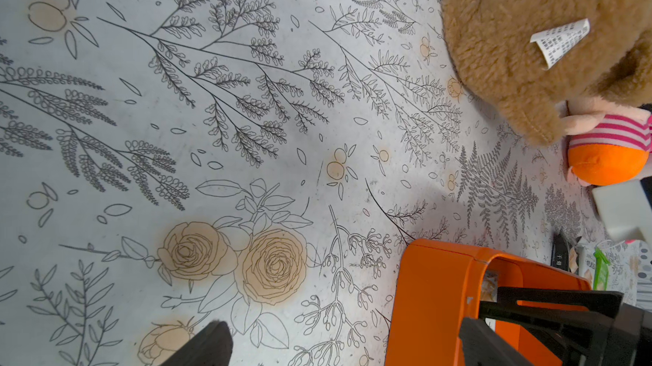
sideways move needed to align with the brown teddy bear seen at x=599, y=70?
Right: 18 cm.
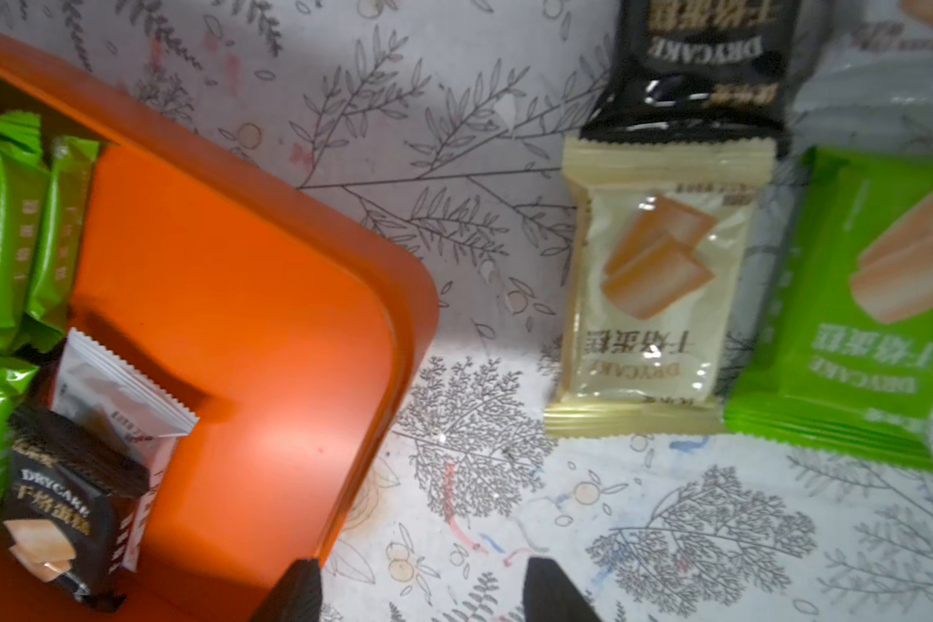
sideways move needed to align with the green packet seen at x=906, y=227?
Right: 13 cm.
